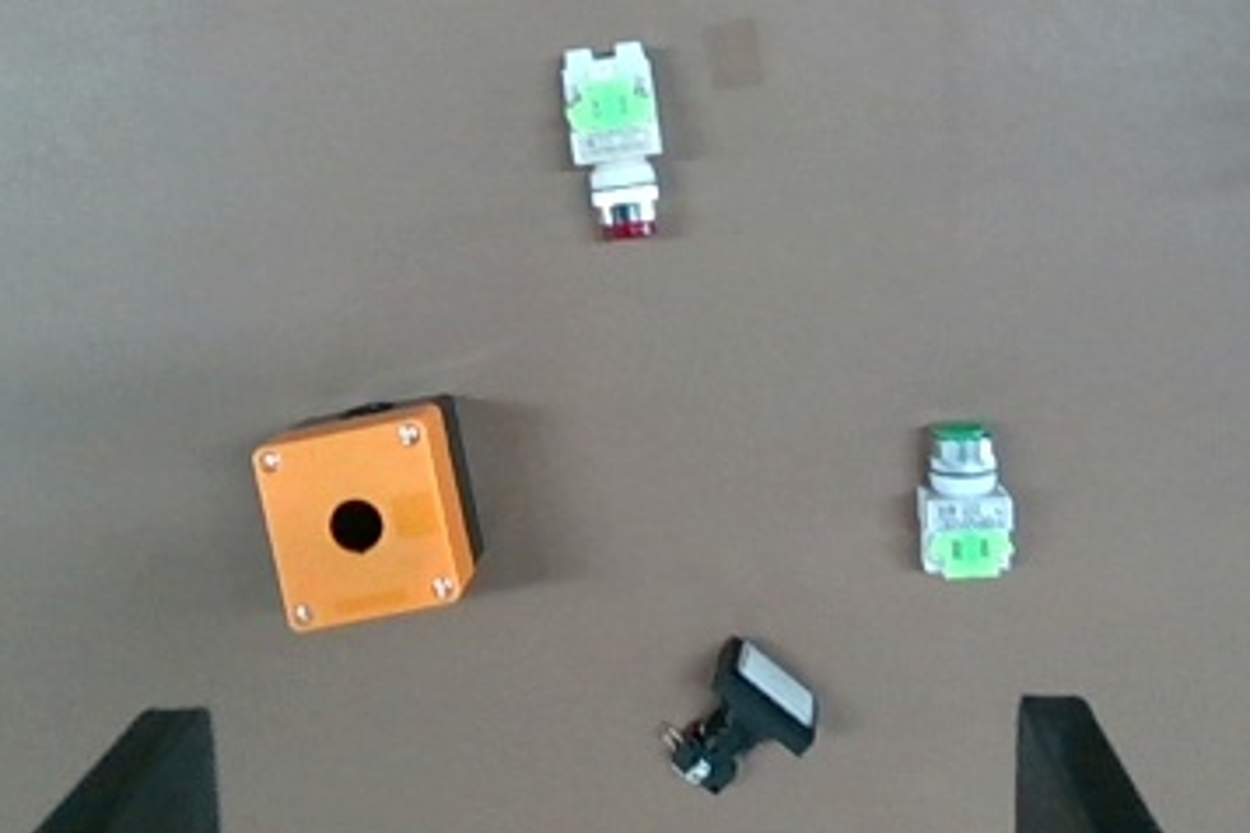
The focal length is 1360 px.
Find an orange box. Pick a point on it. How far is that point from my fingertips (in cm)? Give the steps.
Where the fingertips would meet: at (625, 734), depth ≈ 16.4 cm
Orange box: at (369, 502), depth ≈ 55.1 cm
Ahead = object depth - fingertip depth = 55.1 - 16.4 = 38.7 cm
Right of the fingertips ≈ -12.9 cm
Down from the fingertips ≈ 5.2 cm
Distance = √(ahead² + right² + down²) = √(38.7² + (-12.9)² + 5.2²) = 41.1 cm
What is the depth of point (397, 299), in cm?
60.3
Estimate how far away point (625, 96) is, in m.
0.58
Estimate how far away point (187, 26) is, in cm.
59.7
